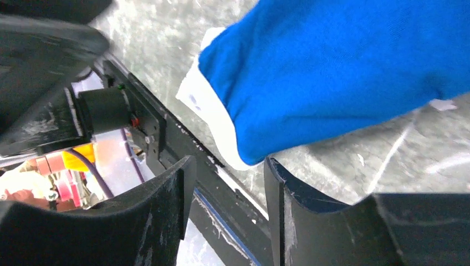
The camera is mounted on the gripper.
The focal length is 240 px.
[request] What's the approach distance from the fingertips to the blue cloth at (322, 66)?
[reply] Approx. 0.6 inches.
[request] Which direction and how far sideways to align the fingertips with the blue cloth?
[reply] My estimate is 1.8 inches right.
